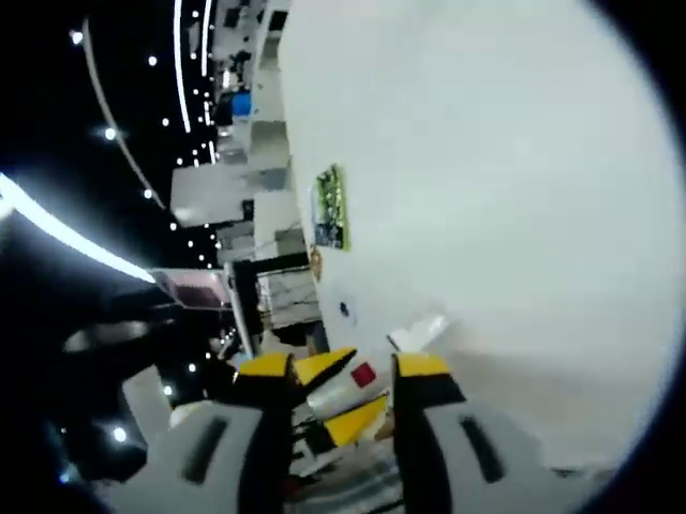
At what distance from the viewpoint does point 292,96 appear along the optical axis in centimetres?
44.3

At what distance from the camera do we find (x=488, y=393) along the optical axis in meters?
0.105

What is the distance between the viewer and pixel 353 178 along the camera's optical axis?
0.788 ft

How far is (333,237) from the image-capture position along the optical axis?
31.1cm

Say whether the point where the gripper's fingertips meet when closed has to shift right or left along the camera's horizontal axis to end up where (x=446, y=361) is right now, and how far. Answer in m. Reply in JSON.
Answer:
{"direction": "right", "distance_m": 0.067}

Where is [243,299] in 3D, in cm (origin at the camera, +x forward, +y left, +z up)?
(50.6, 24.4, -10.8)

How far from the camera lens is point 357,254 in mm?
258

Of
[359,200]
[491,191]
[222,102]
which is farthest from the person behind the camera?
[222,102]

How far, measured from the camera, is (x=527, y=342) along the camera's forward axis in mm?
83

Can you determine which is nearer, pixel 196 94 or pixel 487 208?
pixel 487 208

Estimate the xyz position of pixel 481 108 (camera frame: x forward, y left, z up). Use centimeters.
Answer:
(8.8, -7.7, 8.2)

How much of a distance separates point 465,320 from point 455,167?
0.098 metres

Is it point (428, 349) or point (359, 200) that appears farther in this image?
point (359, 200)

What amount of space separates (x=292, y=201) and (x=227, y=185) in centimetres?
285.2

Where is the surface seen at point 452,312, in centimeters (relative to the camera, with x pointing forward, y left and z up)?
(13.7, -7.5, -3.9)

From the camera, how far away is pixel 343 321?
1.075 feet

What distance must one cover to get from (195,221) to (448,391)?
5.223 m

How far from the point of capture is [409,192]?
162mm

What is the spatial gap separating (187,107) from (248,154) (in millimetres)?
3116

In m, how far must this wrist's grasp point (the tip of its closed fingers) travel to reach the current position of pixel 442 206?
0.103

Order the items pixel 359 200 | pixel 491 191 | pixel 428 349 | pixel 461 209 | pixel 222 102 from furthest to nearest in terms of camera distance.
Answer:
pixel 222 102, pixel 359 200, pixel 428 349, pixel 461 209, pixel 491 191

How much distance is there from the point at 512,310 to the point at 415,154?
12.3 centimetres

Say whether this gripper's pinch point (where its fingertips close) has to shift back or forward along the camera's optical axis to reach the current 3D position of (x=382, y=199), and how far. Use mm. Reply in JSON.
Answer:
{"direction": "forward", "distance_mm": 70}

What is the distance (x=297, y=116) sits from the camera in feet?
1.353

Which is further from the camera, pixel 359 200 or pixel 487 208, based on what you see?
pixel 359 200

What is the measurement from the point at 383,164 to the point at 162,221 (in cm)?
495.7

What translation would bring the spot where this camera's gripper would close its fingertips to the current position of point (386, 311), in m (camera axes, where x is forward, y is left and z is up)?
(0.088, -0.031, 0.000)
